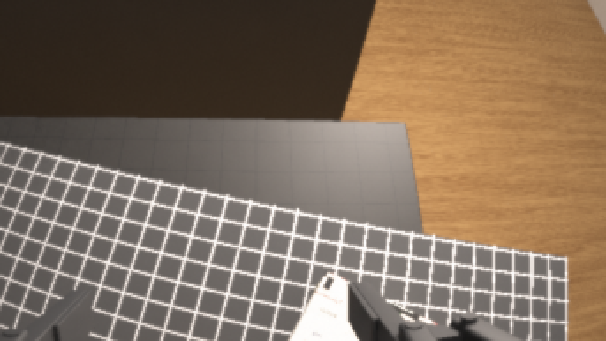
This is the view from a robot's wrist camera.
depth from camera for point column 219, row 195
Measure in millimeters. 455 millimeters
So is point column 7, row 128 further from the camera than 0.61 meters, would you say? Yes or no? no
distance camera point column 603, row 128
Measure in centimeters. 139.4 centimeters
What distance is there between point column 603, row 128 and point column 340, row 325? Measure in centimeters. 145.1 centimeters
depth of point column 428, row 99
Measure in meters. 1.354 meters
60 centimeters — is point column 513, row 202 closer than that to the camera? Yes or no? no
